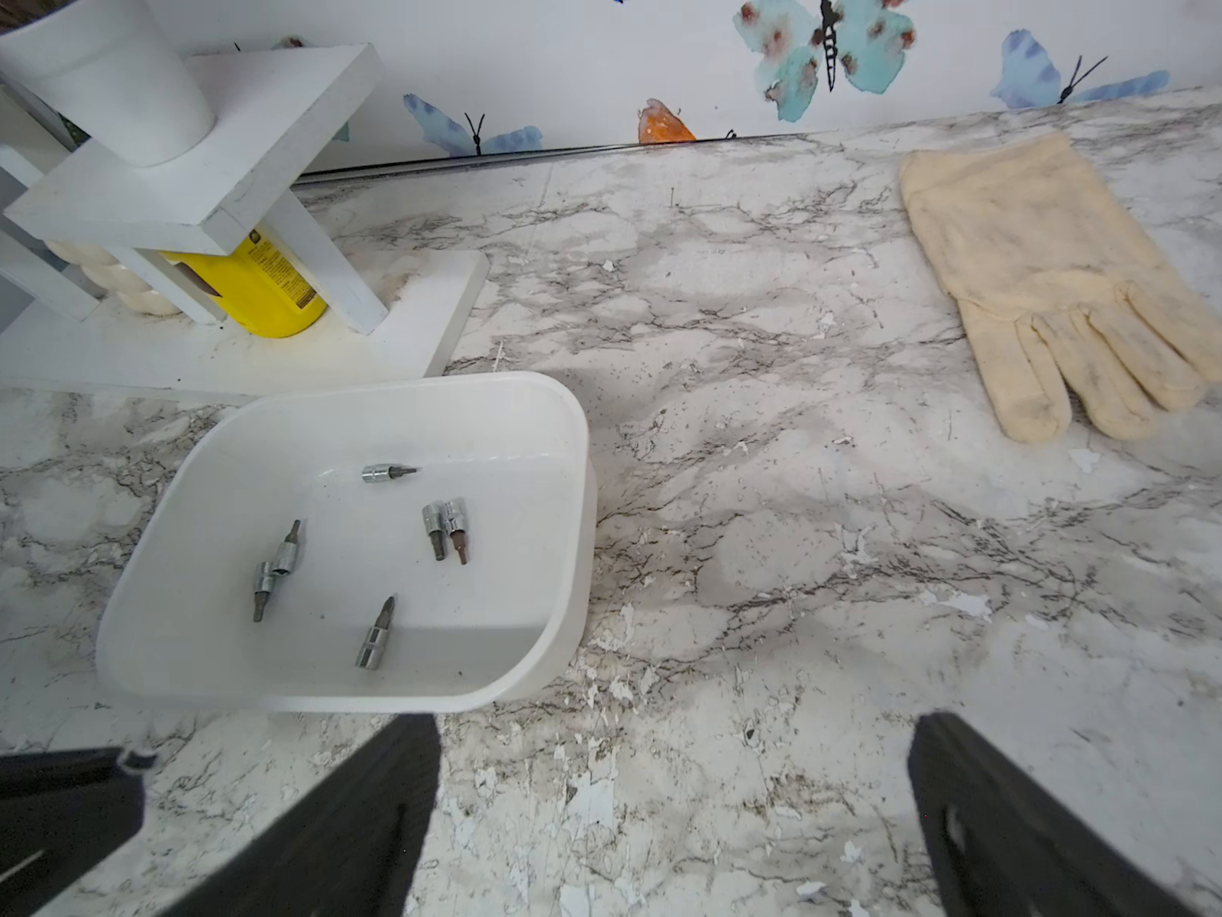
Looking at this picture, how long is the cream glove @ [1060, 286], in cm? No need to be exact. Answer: 24
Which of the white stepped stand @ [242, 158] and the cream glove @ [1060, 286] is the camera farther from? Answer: cream glove
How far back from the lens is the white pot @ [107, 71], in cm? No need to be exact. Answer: 23
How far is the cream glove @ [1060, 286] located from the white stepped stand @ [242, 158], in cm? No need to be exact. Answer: 46
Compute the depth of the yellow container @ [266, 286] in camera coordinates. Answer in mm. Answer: 366
